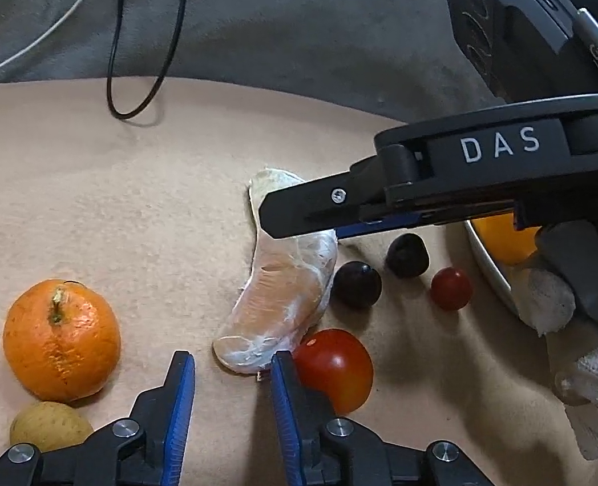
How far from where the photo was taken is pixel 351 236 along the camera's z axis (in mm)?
197

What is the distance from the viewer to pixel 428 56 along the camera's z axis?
0.942 ft

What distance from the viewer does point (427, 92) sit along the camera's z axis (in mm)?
323

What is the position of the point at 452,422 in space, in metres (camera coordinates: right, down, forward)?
(0.079, 0.084, 0.144)

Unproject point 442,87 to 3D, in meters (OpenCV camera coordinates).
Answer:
(0.155, -0.161, 0.320)

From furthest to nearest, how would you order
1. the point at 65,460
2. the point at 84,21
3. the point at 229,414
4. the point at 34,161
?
the point at 84,21 → the point at 34,161 → the point at 229,414 → the point at 65,460

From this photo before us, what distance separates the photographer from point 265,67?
264 millimetres

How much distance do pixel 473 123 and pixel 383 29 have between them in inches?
9.52

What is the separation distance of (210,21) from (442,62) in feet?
0.72

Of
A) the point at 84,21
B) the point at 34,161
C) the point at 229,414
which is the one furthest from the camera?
the point at 84,21

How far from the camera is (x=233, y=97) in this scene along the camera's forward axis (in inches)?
9.83

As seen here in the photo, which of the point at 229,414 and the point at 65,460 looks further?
the point at 229,414

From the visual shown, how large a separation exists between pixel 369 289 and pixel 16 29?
29.3cm

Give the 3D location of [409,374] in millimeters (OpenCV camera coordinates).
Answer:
(55, 60, 153)

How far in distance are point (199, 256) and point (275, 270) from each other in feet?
0.11

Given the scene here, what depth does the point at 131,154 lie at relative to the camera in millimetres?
173

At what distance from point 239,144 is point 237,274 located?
0.10m

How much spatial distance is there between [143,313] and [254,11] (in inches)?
8.93

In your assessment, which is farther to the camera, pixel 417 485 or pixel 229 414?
pixel 229 414

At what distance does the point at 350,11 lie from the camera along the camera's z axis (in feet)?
0.78

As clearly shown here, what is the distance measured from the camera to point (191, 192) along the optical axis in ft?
0.56

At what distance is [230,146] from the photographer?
0.21m

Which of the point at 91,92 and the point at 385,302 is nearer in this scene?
the point at 385,302
